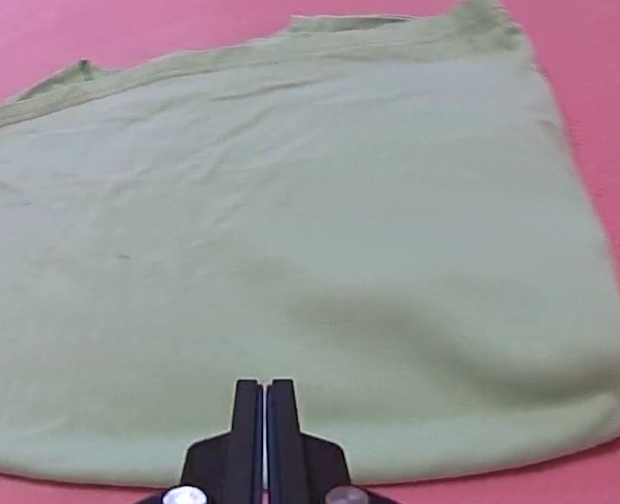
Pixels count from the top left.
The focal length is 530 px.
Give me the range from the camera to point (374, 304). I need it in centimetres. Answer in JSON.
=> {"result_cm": 20.7}
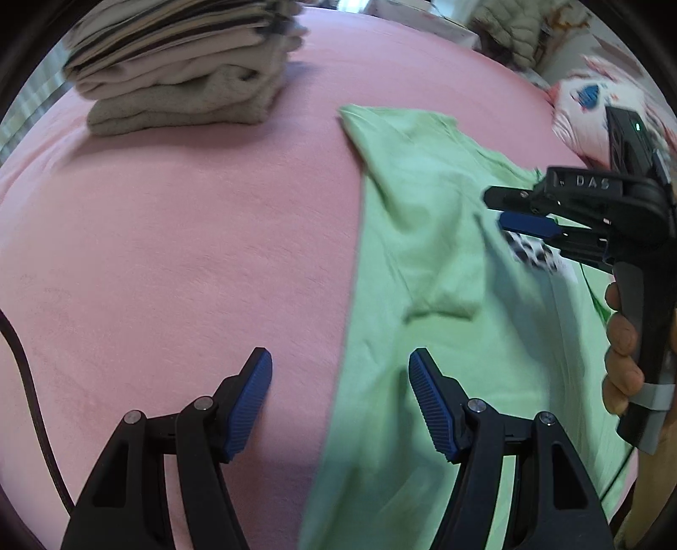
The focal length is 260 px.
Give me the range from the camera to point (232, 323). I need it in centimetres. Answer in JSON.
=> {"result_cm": 12.7}
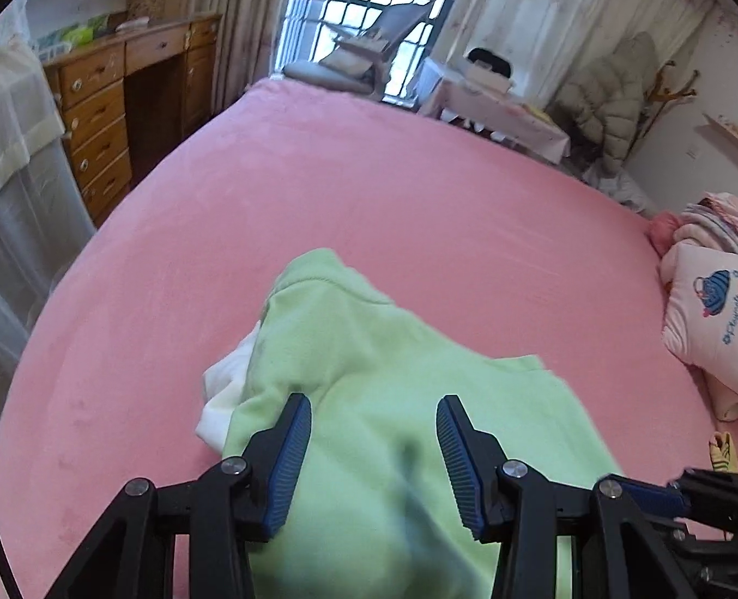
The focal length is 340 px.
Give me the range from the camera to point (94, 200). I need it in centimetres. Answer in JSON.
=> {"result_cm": 88.1}
